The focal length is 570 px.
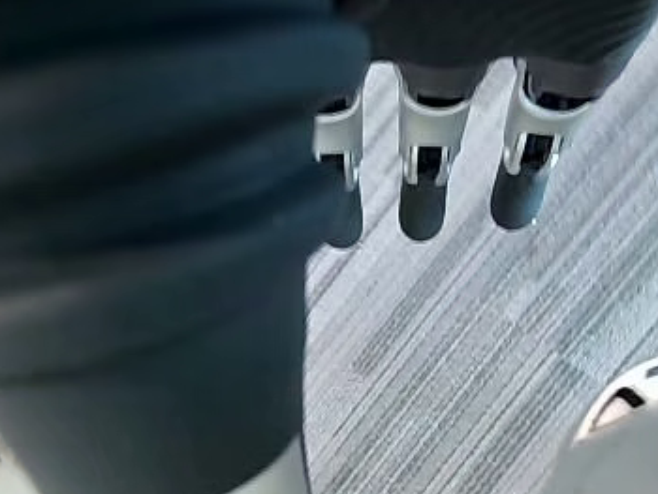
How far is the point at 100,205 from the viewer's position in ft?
0.177

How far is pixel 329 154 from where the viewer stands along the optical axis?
13.7 centimetres

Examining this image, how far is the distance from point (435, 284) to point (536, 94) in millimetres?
508

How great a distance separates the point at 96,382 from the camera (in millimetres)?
59

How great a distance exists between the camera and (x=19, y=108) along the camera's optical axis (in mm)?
49

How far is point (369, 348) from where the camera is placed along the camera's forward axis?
0.641 metres

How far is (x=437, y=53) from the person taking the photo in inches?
3.75

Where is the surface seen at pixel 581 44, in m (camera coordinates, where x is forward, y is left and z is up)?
(0.096, -0.043, 0.034)

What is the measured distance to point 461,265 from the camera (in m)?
0.624

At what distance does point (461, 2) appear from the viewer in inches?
3.29

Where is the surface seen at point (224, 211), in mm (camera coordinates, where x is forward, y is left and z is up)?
(61, 11, 4)

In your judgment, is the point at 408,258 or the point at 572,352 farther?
the point at 408,258

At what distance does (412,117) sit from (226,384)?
0.328 feet

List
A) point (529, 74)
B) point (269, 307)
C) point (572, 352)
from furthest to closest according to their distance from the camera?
1. point (572, 352)
2. point (529, 74)
3. point (269, 307)

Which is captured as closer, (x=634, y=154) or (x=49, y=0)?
(x=49, y=0)

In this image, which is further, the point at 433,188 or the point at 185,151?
the point at 433,188

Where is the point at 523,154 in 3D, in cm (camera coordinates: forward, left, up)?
(15.7, -5.4, 2.5)

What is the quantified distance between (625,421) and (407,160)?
0.106m

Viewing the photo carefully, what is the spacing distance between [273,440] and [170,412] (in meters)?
0.016

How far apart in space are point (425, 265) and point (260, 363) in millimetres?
588

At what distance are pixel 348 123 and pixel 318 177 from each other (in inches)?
2.68

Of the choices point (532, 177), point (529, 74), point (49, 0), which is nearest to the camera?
point (49, 0)

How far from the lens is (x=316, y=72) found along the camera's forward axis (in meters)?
0.066
